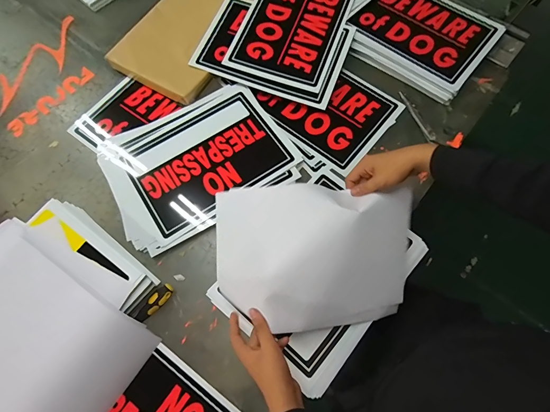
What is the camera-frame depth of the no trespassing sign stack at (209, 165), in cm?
73.5
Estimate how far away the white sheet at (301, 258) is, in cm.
58.0
